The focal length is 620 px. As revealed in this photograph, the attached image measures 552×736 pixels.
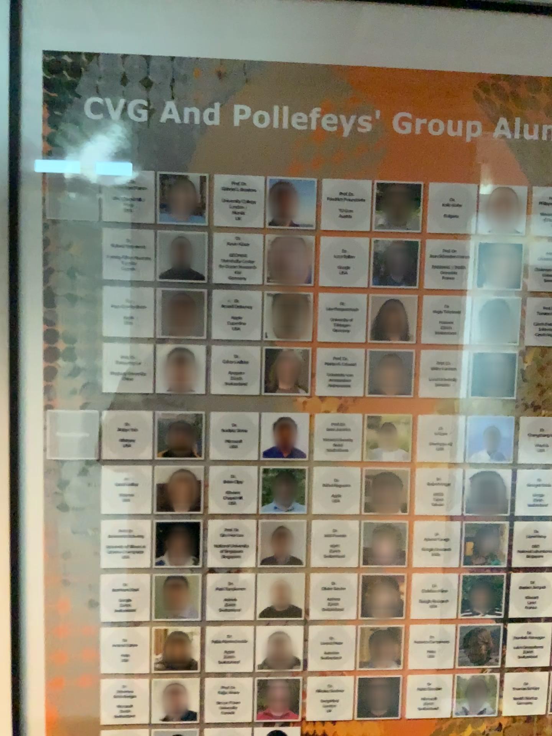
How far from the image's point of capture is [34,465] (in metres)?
0.88

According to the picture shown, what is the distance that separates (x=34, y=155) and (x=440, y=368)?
65 cm

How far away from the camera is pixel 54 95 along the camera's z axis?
842mm

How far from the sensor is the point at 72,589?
0.90 meters

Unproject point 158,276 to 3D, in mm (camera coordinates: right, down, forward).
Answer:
(-165, -118, 869)

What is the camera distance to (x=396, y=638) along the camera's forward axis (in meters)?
0.93

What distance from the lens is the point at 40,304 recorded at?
0.87m

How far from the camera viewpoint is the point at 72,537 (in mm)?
889

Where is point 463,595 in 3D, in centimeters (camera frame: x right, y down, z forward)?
(28, 36, 93)

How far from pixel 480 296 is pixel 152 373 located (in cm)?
49

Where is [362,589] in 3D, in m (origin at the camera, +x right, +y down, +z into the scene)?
(0.13, 0.34, 0.92)

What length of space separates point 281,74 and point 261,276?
0.28 meters

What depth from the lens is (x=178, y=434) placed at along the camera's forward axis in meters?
0.89

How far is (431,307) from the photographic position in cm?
90

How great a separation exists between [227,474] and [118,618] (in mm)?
265

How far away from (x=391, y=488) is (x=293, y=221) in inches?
16.4

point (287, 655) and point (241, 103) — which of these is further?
point (287, 655)

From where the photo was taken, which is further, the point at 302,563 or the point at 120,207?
the point at 302,563

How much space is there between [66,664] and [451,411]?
0.68 meters

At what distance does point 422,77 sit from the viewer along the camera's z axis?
875mm
